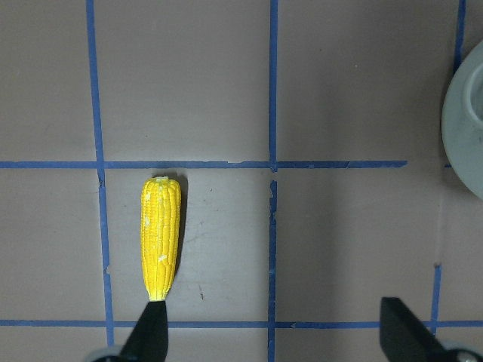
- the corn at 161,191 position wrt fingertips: 11.8 cm to the left, then 1.3 cm up, then 28.6 cm forward
